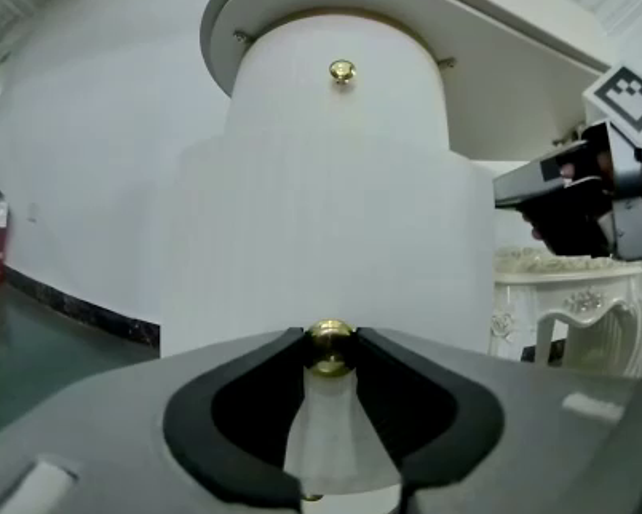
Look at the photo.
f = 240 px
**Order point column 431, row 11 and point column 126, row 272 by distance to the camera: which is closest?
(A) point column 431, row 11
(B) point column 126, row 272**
(A) point column 431, row 11

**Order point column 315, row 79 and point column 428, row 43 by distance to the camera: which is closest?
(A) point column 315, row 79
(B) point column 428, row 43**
(A) point column 315, row 79

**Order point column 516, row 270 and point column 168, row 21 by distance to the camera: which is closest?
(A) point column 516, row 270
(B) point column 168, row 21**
(A) point column 516, row 270

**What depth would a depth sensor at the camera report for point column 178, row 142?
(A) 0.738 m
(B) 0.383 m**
(A) 0.738 m

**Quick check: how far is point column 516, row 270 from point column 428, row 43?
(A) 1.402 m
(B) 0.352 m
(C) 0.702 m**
(B) 0.352 m

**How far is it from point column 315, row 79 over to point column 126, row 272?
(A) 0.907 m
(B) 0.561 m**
(A) 0.907 m

